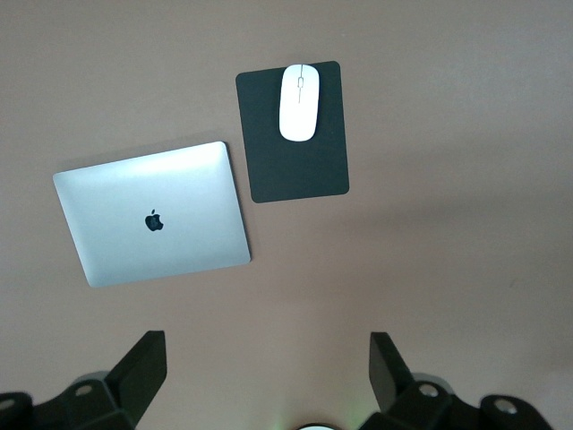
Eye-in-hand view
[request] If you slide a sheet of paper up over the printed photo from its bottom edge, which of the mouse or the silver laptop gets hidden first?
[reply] the silver laptop
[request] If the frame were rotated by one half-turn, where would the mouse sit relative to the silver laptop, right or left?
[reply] left
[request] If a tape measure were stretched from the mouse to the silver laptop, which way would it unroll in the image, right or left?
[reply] left
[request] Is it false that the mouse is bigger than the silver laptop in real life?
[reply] yes
